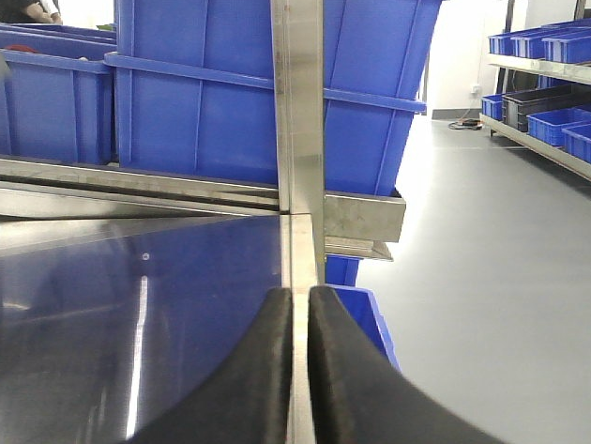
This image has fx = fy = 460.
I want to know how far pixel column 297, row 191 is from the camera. Somewhere near 63.8 cm.
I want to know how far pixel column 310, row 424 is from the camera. Somewhere near 31.8 cm.
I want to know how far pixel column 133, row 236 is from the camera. Somewhere near 59.9 cm.
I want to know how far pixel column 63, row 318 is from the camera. Somewhere near 42.7 cm.
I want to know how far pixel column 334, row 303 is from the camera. Somewhere near 10.6 cm.
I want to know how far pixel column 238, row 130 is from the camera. Somewhere near 70.1 cm.
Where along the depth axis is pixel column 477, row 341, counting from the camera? It's roughly 162.9 cm from the lens.
